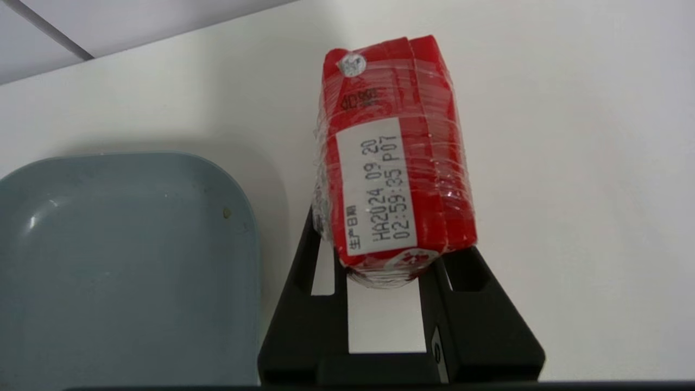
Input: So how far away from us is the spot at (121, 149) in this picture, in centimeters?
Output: 18.9 cm.
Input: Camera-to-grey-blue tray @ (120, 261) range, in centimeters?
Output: 17.1 cm.
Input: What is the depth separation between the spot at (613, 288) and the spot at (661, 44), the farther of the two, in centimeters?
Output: 2.5 cm.
